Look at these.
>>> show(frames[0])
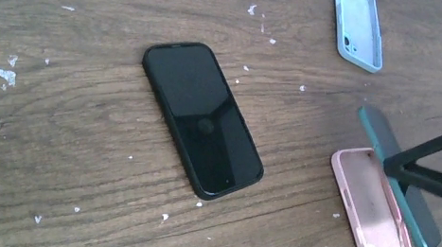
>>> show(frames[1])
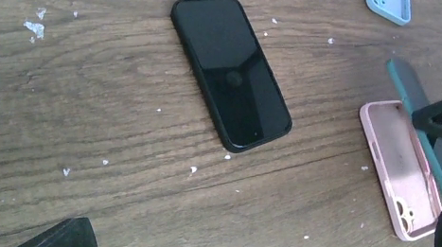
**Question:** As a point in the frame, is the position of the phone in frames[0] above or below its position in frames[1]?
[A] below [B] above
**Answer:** [A] below

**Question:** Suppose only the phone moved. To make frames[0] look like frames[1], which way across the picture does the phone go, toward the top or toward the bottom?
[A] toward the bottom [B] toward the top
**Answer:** [B] toward the top

